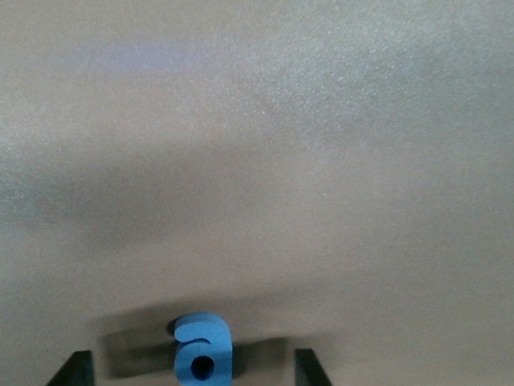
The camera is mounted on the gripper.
### whats the distance to the small blue letter from the gripper fingers
0.8 cm

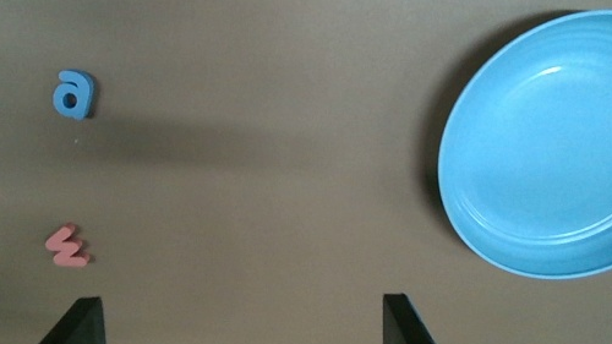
### whats the distance to the blue plate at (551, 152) from the gripper fingers
A: 16.2 cm B: 28.6 cm C: 50.4 cm
B

